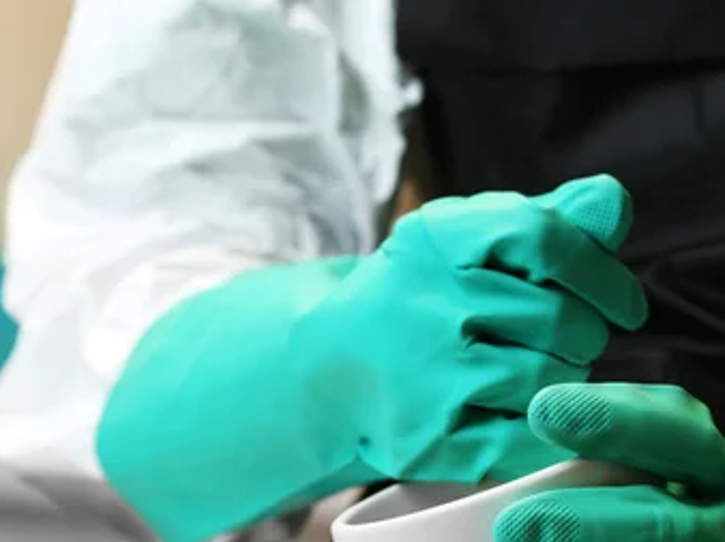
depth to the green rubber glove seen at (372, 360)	98.4 centimetres
